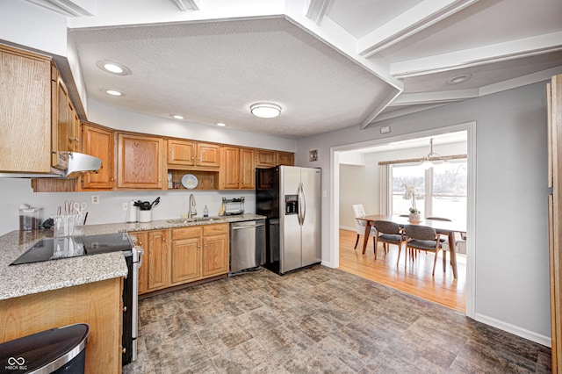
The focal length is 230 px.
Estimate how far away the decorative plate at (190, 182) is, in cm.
368.3
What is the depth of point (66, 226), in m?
2.119
